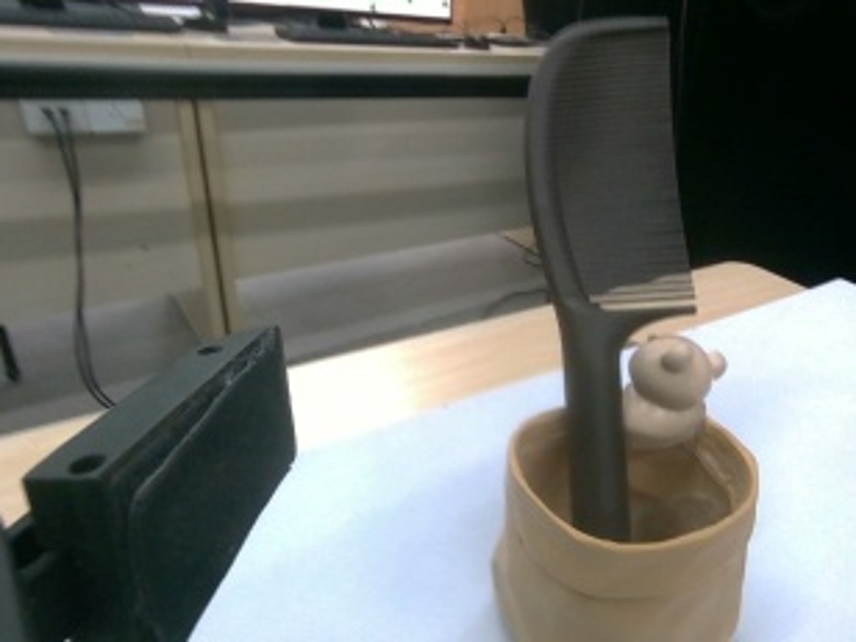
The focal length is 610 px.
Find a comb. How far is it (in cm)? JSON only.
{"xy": [601, 168], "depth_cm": 20.0}
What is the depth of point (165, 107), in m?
1.119
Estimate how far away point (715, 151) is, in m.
1.341
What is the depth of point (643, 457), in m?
0.216
